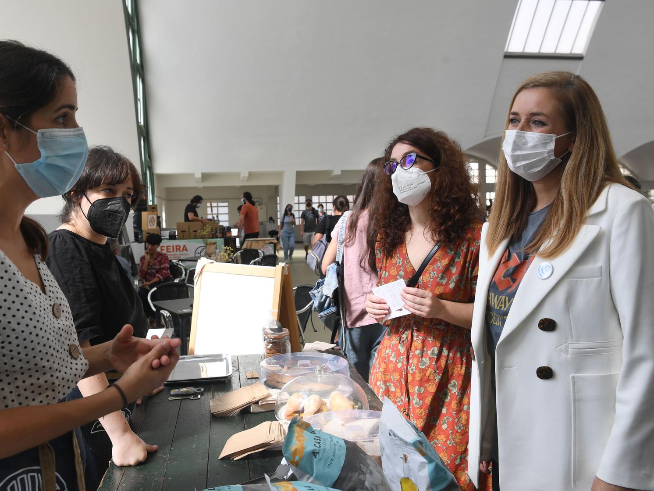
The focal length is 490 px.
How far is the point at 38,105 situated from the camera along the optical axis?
2.87 ft

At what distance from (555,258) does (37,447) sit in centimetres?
122

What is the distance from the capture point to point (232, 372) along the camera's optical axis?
186 centimetres

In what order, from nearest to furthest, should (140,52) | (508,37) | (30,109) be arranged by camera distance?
(30,109) → (140,52) → (508,37)

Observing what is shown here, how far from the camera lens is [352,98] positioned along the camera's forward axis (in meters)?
13.4

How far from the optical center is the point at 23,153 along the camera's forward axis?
86cm

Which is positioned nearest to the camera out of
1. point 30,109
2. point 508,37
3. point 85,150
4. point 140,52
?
point 30,109

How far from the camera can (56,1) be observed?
7.08 meters

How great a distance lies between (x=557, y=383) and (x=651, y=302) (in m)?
0.29

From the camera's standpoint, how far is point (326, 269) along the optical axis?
3.04m

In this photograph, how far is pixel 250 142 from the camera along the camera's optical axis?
13.7m

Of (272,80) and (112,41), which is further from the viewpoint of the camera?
(272,80)

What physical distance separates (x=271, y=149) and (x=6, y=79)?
13.4m

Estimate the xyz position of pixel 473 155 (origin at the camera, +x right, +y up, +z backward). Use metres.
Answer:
(4.87, 3.01, -16.94)

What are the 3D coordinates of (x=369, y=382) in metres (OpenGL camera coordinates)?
(0.18, -0.60, -2.14)

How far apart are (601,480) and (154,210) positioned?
836 cm

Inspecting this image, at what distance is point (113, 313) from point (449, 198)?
1333mm

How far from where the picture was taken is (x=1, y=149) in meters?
0.84

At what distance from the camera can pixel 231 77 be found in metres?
12.4

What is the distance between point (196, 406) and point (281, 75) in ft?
39.8

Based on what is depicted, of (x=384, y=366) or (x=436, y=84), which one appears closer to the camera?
(x=384, y=366)

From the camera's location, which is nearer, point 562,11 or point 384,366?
point 384,366

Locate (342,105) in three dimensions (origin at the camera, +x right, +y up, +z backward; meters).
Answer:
(0.41, 3.80, -13.51)
